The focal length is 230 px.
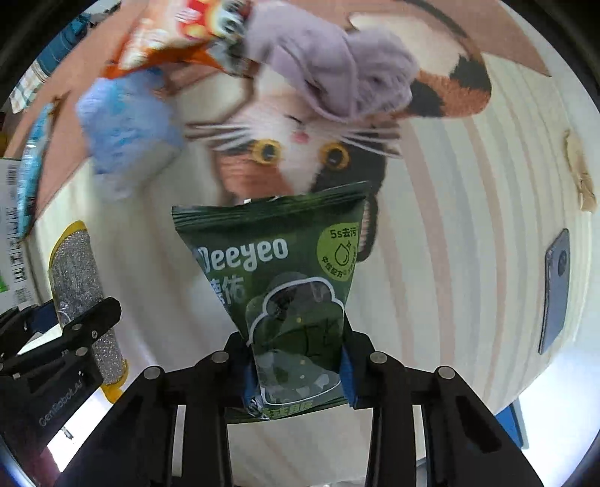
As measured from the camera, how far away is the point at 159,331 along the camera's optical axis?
0.147 m

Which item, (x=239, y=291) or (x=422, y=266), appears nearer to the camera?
(x=239, y=291)

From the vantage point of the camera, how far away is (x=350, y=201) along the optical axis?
0.079m

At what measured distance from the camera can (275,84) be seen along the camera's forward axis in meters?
0.113

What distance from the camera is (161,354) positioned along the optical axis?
150 mm

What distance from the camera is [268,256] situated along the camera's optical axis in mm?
77

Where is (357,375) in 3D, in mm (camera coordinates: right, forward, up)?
(21, 72, -43)

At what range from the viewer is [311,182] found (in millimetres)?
128

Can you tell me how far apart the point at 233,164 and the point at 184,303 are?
0.096 meters

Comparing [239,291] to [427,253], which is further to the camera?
[427,253]

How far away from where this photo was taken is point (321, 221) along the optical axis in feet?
0.255

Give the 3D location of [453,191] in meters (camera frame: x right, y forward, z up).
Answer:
(0.104, 0.125, 0.042)

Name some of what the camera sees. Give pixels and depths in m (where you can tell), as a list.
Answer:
- cat-print mat (469, 225): 0.129 m
- lilac cloth (330, 67)
- green Deeyeo pouch (278, 270): 0.078 m
- phone (557, 292)

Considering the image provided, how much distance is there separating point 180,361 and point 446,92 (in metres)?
0.287

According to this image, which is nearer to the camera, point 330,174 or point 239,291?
point 239,291

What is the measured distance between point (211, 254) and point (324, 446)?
0.225 meters

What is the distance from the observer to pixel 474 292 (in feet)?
0.465

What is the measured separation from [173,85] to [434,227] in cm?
20.2
